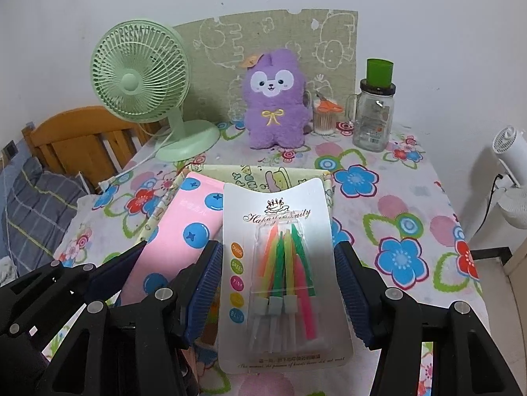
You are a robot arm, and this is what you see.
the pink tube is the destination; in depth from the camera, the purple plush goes closer
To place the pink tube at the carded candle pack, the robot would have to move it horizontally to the right in the image.
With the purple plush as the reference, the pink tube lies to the left in the picture.
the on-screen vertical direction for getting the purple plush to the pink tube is down
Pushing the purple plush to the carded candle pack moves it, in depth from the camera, closer
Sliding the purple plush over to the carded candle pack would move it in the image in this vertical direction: down.
